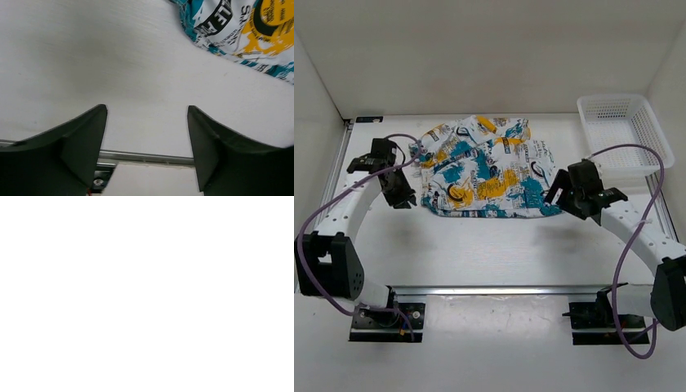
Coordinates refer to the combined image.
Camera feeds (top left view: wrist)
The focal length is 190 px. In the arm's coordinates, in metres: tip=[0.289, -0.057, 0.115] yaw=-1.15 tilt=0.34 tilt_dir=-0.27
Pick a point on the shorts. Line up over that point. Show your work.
Shorts: at (250, 14)
Where the gripper would land: (130, 52)
Gap right in the picture ≈ 0.120 m
Gap up in the picture ≈ 0.046 m
Picture right, in the arm's axes = (cos(yaw), sin(yaw)) = (cos(-1.15), sin(-1.15)) = (0.408, -0.913)
Picture up, in the arm's axes = (-sin(yaw), cos(yaw)) = (0.913, 0.408)
Move = gap right × picture right + gap up × picture up = 0.120 × (0.408, -0.913) + 0.046 × (0.913, 0.408) = (0.091, -0.091) m
Goal = tip + move = (0.289, -0.057) + (0.091, -0.091) = (0.380, -0.148) m
Length of the move = √(0.091² + (-0.091)²) = 0.129 m
Lined up already (within 0.02 m)? 0.129 ≥ 0.02, so no
